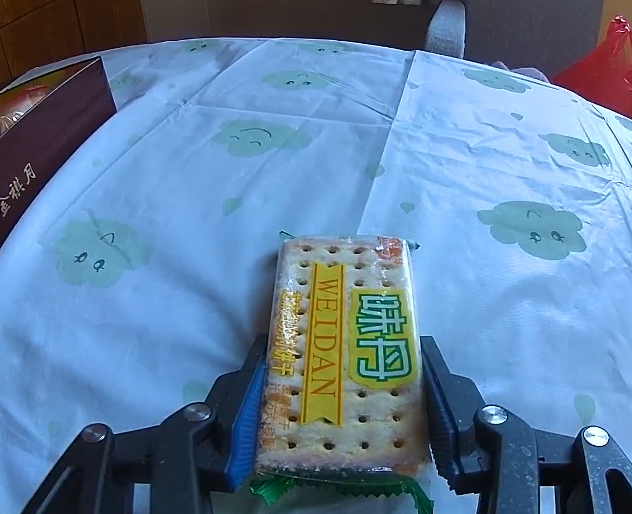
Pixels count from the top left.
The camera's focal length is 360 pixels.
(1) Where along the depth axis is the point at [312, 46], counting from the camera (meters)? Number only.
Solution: 0.346
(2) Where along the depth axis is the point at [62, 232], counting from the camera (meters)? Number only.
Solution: 0.167
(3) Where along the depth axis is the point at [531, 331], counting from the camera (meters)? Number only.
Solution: 0.125
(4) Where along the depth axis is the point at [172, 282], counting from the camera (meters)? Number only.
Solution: 0.148
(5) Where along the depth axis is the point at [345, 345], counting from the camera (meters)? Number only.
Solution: 0.107
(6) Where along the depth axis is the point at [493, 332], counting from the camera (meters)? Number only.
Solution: 0.126
